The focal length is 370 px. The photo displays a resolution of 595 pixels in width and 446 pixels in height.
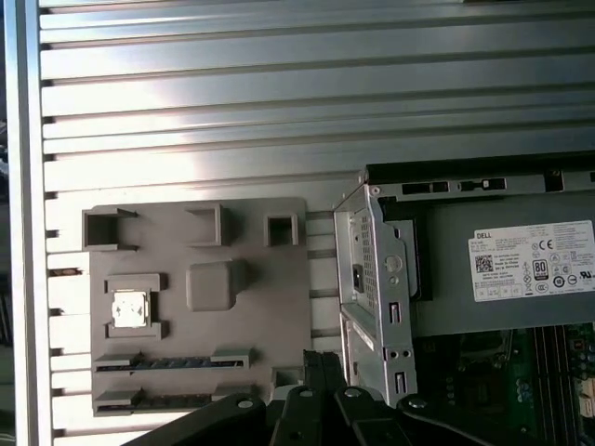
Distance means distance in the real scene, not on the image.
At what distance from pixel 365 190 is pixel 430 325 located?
3.49 inches

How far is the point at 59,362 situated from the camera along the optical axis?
0.367m

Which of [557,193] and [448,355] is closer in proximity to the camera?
[557,193]

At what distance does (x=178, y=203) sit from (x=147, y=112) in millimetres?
103

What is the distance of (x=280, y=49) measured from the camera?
0.388m

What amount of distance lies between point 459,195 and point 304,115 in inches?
8.57

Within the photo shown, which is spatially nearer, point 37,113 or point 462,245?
point 462,245

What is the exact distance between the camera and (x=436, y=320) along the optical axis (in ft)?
0.708

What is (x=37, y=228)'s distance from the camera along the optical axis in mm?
373

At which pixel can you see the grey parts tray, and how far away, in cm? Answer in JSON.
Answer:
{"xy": [261, 316], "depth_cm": 36.6}

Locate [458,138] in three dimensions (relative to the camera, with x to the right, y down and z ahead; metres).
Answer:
(0.170, -0.094, 0.385)

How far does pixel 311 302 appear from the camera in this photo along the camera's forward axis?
37.2cm

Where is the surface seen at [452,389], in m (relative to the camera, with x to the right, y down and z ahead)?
(0.148, 0.154, 0.348)

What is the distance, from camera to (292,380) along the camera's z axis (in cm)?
35.6

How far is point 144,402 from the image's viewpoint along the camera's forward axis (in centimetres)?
34.7

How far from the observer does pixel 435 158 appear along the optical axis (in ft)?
1.257

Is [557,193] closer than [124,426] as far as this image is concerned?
Yes

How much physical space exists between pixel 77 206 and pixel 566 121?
522 millimetres

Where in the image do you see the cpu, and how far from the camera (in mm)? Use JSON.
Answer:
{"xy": [130, 309], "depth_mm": 350}
